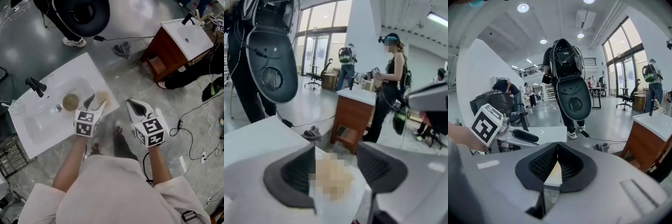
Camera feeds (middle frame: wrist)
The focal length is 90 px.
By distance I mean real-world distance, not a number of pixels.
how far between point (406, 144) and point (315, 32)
Approx. 5.87 m
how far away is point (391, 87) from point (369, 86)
Approx. 2.22 m
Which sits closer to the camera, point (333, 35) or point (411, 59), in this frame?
Point (411, 59)
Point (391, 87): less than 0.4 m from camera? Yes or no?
No
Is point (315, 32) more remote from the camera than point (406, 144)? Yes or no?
Yes
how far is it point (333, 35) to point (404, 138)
Approx. 4.82 m
